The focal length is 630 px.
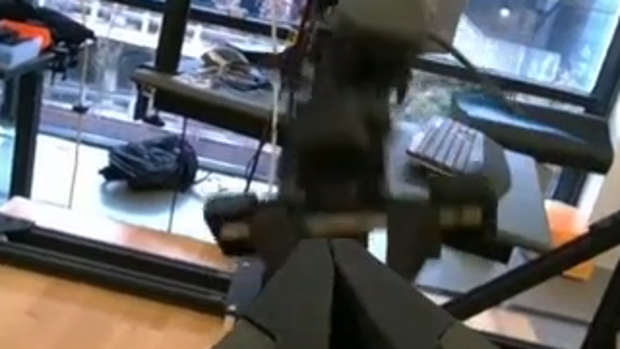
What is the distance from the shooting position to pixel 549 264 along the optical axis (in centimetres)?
69.5

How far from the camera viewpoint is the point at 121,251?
0.77 meters

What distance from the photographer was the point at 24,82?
205.9 centimetres

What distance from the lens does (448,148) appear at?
126.9 centimetres

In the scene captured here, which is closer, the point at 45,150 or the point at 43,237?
the point at 43,237

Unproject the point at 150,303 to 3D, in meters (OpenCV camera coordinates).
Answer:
(-0.183, 0.146, 0.707)

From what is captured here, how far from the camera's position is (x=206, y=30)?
3262 millimetres

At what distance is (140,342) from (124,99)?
2974 mm

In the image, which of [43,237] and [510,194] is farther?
[510,194]

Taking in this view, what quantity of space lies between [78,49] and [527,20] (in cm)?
231.5

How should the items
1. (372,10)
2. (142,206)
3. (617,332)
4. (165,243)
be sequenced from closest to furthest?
(372,10)
(617,332)
(165,243)
(142,206)

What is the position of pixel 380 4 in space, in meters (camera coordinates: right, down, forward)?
(0.044, -0.108, 0.400)

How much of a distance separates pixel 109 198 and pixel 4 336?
226.0cm

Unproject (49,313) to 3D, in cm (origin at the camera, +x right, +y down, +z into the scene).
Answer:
(-27.4, 14.5, 64.3)

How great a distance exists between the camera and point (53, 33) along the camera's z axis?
83.95 inches

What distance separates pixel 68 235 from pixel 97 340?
0.630 feet

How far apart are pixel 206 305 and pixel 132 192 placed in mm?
2286

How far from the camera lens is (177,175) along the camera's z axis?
2984 mm

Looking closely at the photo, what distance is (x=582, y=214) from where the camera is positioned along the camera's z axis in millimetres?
3368

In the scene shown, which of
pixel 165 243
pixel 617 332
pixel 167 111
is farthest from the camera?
pixel 167 111

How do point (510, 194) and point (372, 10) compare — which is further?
point (510, 194)

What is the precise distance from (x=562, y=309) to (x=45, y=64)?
2.36 m

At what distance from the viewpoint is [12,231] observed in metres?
0.74
